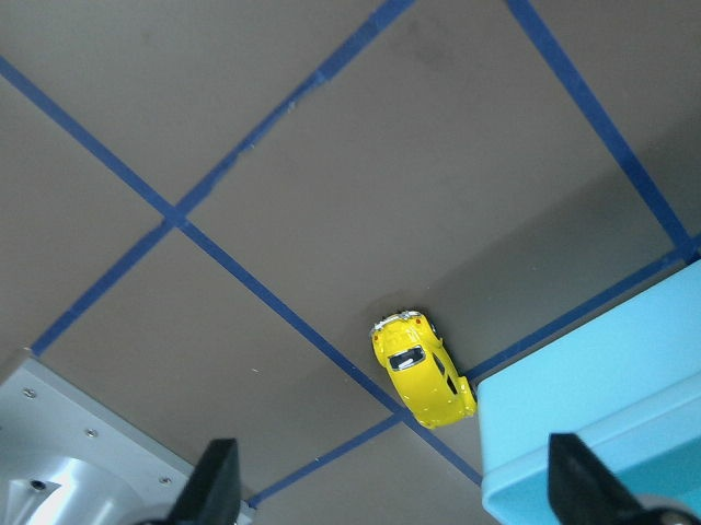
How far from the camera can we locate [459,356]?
0.387 metres

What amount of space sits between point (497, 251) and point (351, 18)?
17.2 cm

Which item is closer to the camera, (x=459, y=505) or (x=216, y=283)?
(x=216, y=283)

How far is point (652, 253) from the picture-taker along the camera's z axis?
33.5 centimetres

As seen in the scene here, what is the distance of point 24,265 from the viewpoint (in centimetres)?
36.7

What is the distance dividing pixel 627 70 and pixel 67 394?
46.0 cm

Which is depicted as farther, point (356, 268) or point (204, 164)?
point (356, 268)

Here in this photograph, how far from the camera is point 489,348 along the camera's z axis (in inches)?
15.04

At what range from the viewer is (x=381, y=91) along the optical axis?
29.5 cm

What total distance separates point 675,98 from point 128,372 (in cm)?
42.5

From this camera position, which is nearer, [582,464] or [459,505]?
[582,464]

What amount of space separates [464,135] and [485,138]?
0.042 feet

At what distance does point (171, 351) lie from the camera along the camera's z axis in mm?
398

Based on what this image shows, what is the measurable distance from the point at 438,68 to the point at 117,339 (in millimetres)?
306

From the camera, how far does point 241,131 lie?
1.020 feet

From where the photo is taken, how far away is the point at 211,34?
0.935 ft

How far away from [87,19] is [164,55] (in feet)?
0.150

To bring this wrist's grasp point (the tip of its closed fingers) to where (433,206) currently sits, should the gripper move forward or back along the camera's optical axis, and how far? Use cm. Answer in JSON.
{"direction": "forward", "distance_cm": 16.8}

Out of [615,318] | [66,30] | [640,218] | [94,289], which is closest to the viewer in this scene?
[66,30]

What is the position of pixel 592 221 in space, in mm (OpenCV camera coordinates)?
(153, -26, 327)

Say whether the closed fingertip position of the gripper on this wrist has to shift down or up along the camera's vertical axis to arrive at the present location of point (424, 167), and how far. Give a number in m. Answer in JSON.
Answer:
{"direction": "up", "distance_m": 0.116}

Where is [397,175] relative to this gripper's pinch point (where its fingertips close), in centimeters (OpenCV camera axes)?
(1.6, -11.2, 15.9)

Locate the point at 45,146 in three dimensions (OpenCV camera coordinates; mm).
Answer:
(-195, -74, 322)

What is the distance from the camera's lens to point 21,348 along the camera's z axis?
0.405 meters

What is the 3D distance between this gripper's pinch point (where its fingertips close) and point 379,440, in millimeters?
290

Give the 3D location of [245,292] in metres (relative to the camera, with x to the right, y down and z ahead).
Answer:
(-0.077, 0.022, 0.368)

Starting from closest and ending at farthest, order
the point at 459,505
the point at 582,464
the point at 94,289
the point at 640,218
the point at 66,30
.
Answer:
the point at 582,464
the point at 66,30
the point at 640,218
the point at 94,289
the point at 459,505
